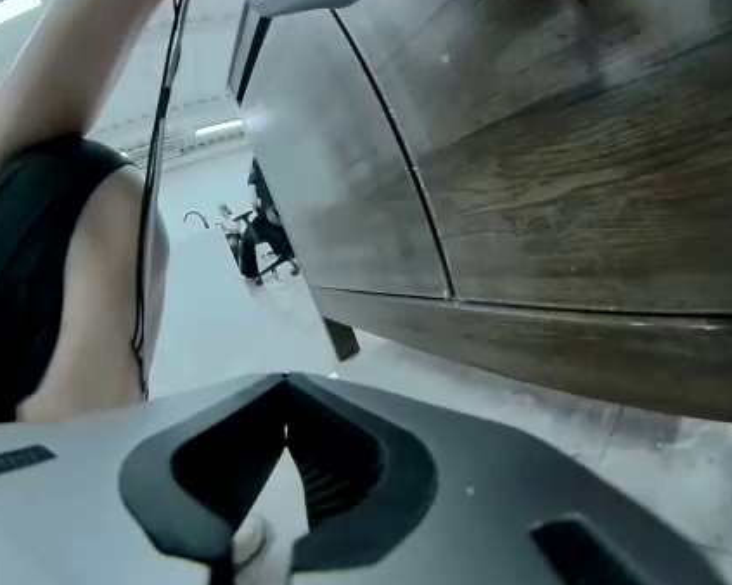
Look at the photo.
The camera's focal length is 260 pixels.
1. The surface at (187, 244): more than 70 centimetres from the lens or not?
Yes
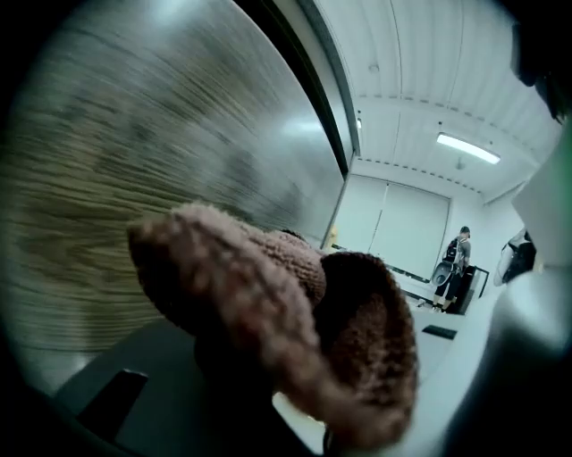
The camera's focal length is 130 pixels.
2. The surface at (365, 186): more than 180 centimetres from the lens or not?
Yes
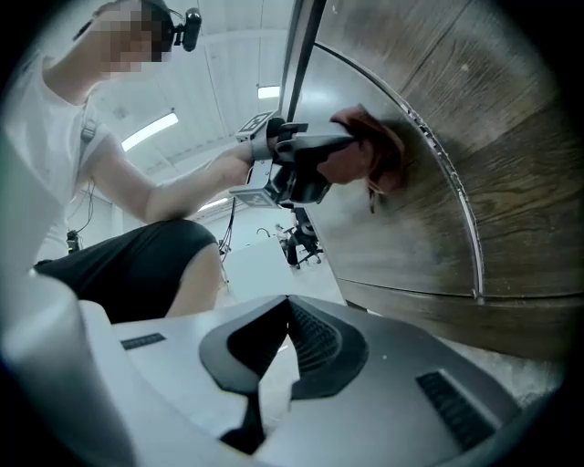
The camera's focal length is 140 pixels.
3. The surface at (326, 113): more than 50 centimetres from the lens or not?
No
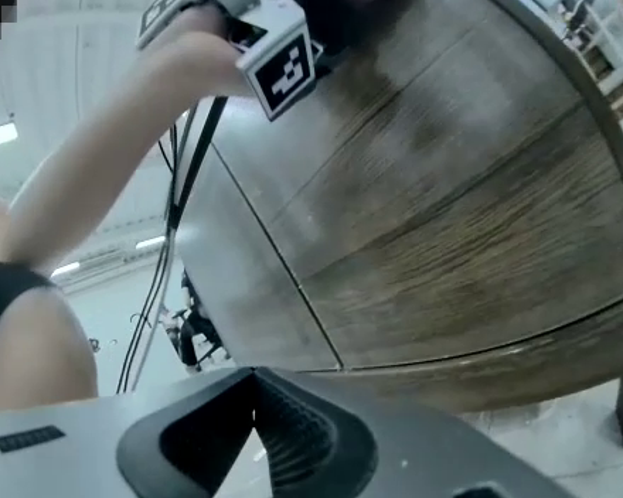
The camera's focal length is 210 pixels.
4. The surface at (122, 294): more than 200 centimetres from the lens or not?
Yes
